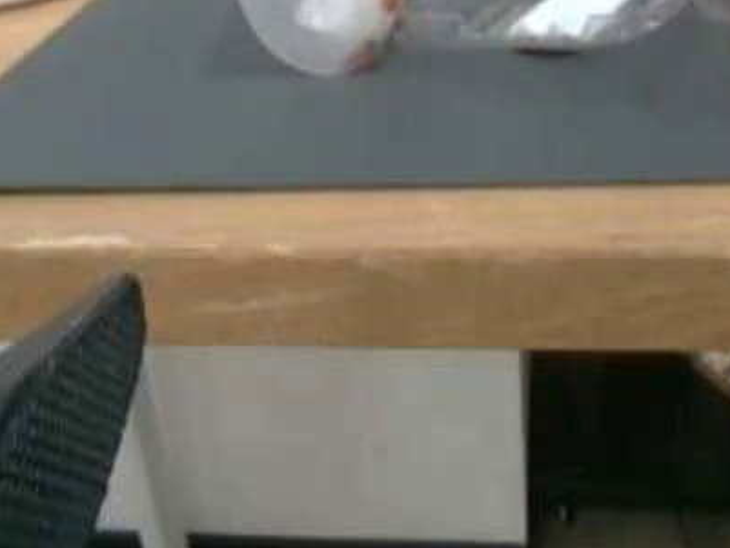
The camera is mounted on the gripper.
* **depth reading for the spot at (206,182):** 26 cm.
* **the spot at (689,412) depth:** 125 cm.
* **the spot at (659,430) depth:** 123 cm.
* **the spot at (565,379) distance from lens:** 131 cm.
